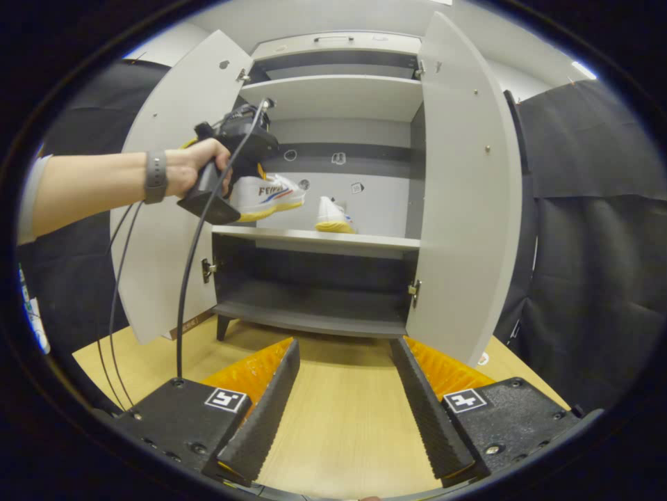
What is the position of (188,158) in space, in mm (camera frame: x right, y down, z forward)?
(-166, -119, 193)

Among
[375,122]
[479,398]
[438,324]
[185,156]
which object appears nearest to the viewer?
[479,398]

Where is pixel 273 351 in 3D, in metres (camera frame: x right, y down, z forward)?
(-0.040, 0.074, 0.127)

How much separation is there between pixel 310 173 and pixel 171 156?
0.546m

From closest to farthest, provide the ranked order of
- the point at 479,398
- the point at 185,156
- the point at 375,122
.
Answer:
the point at 479,398
the point at 185,156
the point at 375,122

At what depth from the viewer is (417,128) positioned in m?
0.513

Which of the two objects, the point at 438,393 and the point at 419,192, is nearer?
the point at 438,393

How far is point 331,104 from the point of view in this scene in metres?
0.535

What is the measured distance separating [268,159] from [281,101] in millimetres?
240

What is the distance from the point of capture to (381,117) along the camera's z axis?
0.597 metres

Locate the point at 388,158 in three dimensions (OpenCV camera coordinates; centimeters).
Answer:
(17.0, -33.1, 63.9)

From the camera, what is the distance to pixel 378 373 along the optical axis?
41.3 centimetres

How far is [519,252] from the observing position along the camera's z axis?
2.572ft

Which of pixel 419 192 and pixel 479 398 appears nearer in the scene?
pixel 479 398

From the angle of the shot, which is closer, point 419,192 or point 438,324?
point 438,324

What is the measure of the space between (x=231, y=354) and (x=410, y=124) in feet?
3.031

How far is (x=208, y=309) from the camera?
44.6cm

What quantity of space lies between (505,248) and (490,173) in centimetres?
8.9

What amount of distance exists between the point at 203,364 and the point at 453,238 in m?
0.556

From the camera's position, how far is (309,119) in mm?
652

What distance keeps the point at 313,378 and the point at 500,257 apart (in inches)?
16.66

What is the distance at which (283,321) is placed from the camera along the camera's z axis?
428 millimetres

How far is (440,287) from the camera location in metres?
0.279
